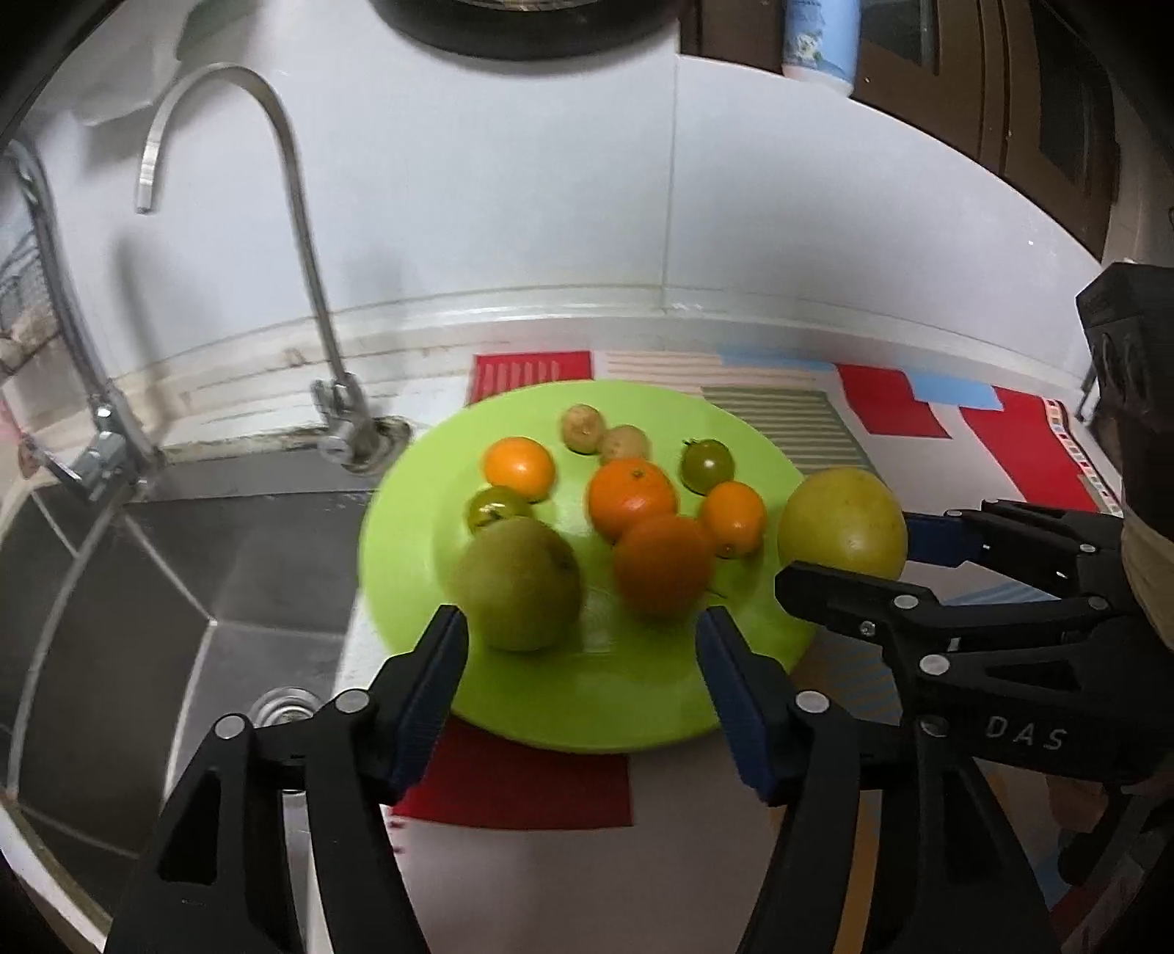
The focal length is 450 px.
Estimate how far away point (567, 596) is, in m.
0.15
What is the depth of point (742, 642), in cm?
9.7
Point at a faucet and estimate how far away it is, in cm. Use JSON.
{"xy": [360, 442], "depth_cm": 27.1}
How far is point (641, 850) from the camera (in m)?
0.12
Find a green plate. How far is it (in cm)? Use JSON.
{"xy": [621, 687], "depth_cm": 15.1}
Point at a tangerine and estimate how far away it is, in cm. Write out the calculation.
Pixel: (629, 492)
Edges: (587, 513), (666, 476)
Apparent span = √((666 - 587)² + (513 - 476)²) = 87 px
Actual span ≈ 3.8 cm
Distance from the camera = focal length × actual span / apparent span = 450 × 3.8 / 87 = 19.7 cm
